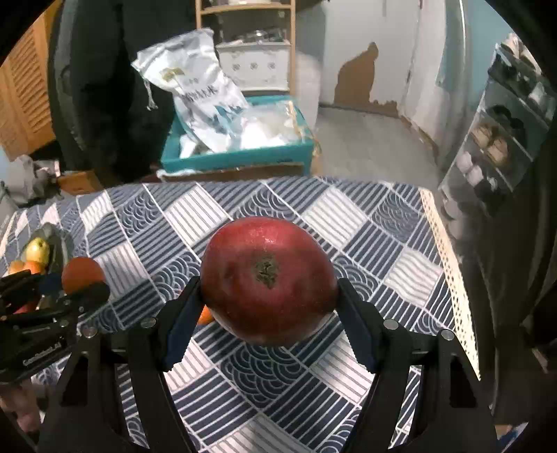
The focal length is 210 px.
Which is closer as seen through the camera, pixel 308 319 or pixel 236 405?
pixel 308 319

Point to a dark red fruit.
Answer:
(268, 279)

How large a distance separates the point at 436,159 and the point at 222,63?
131.8 cm

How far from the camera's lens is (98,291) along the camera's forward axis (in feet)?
0.421

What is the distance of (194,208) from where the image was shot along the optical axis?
31.0 cm

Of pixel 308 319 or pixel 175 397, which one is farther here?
pixel 175 397

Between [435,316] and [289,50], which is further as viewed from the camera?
[289,50]

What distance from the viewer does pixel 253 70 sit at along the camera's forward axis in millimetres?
534

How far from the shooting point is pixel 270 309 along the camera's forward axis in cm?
8.6

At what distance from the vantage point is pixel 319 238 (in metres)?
0.292

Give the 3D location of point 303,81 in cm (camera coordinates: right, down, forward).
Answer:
(15.8, -66.9, 83.0)

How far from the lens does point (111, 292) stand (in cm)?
23.0

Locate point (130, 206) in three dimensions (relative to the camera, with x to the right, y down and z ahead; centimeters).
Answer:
(-23.6, -3.2, 31.1)

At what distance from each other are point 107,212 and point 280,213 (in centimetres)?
29.9

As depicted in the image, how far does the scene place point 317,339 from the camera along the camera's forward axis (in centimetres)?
21.7

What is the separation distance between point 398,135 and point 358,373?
1.508 meters

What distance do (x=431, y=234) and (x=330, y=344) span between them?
22.5 centimetres

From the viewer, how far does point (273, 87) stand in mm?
583
